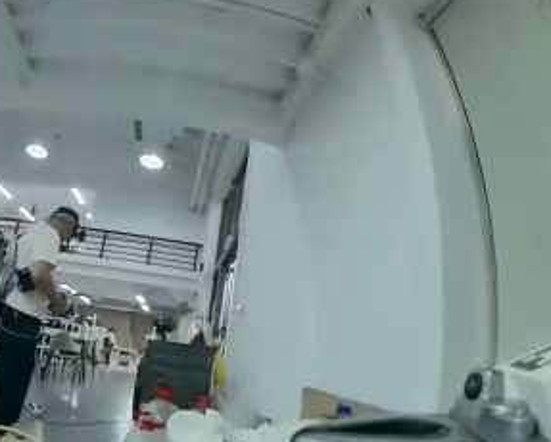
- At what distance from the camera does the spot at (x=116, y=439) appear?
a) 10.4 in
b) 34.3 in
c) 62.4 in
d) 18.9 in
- c
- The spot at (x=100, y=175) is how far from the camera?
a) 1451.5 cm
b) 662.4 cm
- b
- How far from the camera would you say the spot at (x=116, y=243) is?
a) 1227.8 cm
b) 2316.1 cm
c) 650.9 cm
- c
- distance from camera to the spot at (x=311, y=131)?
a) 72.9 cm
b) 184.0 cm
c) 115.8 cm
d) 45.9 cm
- b
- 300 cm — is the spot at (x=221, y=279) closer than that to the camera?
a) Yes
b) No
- b
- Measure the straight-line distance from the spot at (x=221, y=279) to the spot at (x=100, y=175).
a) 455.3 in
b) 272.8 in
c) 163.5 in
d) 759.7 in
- c
